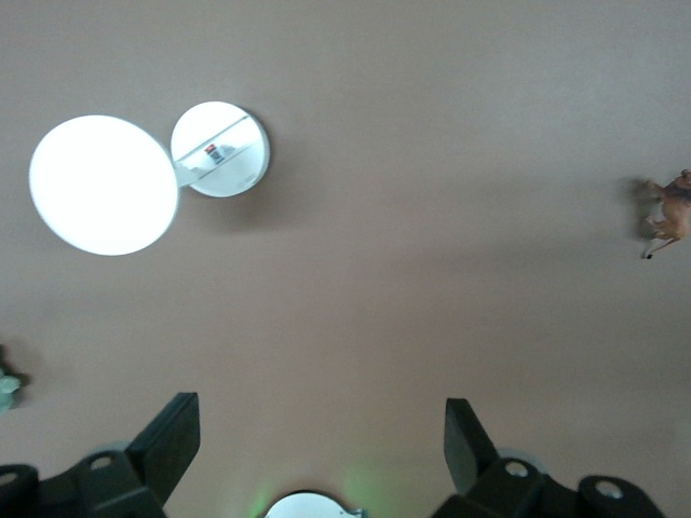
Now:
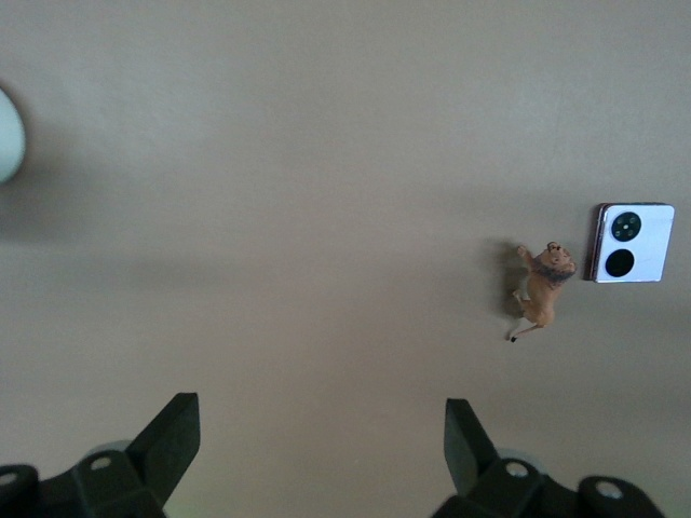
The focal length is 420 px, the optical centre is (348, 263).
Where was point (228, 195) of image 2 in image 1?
[420, 172]
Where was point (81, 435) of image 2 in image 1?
[309, 379]
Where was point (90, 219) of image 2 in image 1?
[316, 205]
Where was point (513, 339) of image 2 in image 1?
[649, 256]
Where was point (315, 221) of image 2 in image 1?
[487, 183]
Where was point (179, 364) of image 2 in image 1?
[385, 311]
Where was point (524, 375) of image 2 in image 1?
[658, 286]
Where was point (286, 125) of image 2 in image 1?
[463, 112]
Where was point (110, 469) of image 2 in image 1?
on the gripper
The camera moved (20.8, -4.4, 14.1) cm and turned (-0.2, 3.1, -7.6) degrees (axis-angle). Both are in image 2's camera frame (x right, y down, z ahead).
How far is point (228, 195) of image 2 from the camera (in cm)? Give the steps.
Match in image 1: (420, 172)
Lens distortion: small
Without the rotation = (420, 172) rotated by (0.2, -3.1, 7.6) degrees = (408, 180)
Shift in x = 408 − 228 = 180 px
Pixels from centre = 408 − 348 = 60 px
Depth = (focal length × move right − pixels from centre × move ahead) ÷ shift = (420 × 20.8 − 60 × 14.1) ÷ 180 = (8736 − 846) ÷ 180 = 7890 ÷ 180 = 43.8 cm
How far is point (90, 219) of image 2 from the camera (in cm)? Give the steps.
Match in image 1: (316, 205)
Lens distortion: small
Without the rotation = (316, 205) rotated by (0.2, -3.1, 7.6) degrees = (301, 198)
Shift in x = 301 − 90 = 211 px
Pixels from centre = 301 − 348 = -47 px
Depth = (focal length × move right − pixels from centre × move ahead) ÷ shift = (420 × 20.8 − (-47) × 14.1) ÷ 211 = (8736 − (-662.7)) ÷ 211 = 9398.7 ÷ 211 = 44.5 cm
